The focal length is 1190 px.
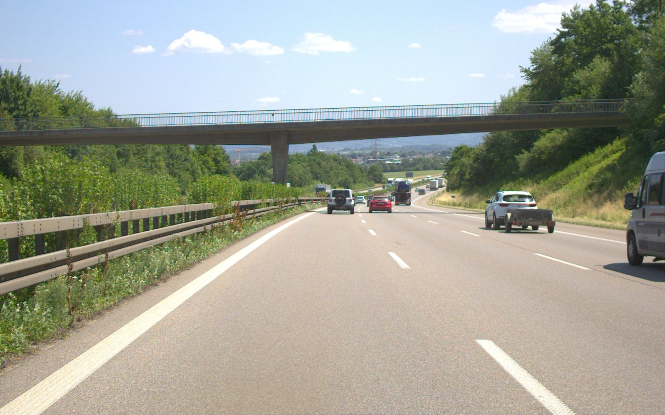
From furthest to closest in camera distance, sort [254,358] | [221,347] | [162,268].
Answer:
[162,268] → [221,347] → [254,358]

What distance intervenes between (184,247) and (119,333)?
12434 millimetres

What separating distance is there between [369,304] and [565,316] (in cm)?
258

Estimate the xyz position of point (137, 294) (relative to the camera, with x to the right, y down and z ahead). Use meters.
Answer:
(-2.65, 1.24, 16.27)

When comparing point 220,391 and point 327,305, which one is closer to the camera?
point 220,391

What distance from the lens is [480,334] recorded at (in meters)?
12.4

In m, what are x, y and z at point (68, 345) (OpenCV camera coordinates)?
(-2.47, 1.34, 11.22)

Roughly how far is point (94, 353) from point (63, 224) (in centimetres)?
517

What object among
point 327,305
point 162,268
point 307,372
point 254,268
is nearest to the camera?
point 307,372

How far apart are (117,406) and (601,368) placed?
4.33 metres

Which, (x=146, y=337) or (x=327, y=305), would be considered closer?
(x=146, y=337)

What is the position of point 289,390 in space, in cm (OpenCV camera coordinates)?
(-31, 141, 893)

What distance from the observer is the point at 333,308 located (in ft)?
49.0

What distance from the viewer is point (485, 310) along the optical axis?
14.8 meters

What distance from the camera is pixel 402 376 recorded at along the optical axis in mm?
9688

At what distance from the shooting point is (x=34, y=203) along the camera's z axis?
1659 cm

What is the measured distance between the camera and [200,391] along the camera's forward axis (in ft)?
29.0

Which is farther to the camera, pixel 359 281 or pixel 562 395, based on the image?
pixel 359 281

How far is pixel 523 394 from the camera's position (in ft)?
28.9

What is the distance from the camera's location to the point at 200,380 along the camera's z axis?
9.25 metres

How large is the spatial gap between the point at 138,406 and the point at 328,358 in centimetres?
263

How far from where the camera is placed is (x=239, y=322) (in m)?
13.3

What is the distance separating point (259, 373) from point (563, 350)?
3.20 m
